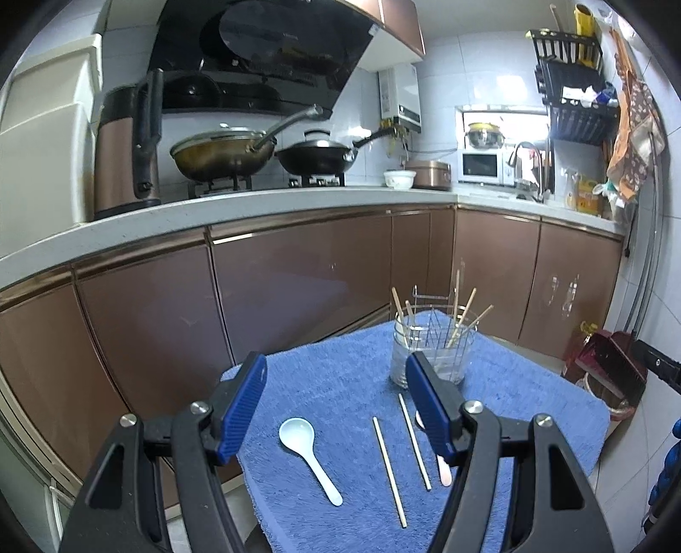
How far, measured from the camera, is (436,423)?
76mm

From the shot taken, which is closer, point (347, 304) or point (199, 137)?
point (199, 137)

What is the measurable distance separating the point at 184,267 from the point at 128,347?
18.3 centimetres

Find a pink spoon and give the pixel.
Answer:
[444,470]

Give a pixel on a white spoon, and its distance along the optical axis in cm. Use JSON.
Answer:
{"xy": [309, 455], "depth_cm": 30.7}

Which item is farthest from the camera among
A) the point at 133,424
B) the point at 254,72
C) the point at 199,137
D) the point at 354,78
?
the point at 354,78

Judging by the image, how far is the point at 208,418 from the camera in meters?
0.071

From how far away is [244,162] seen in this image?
0.635m

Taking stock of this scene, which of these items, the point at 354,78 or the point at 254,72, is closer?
the point at 254,72

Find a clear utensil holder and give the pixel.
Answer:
[432,355]

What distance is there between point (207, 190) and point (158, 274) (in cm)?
41.5

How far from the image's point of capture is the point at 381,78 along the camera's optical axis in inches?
51.64

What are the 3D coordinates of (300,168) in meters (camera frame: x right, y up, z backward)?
(-0.136, 0.436, -0.892)

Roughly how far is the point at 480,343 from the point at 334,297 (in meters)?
0.398

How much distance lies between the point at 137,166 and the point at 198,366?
1.300 feet

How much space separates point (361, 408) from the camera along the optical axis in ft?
1.332

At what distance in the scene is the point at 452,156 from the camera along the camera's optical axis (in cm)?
158.2

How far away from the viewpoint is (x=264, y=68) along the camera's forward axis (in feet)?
2.187

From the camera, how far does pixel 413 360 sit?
4.28 inches

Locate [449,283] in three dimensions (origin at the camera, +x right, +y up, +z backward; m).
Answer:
(0.608, 0.017, -1.330)

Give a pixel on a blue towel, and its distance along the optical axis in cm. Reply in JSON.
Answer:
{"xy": [341, 383], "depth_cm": 46.8}
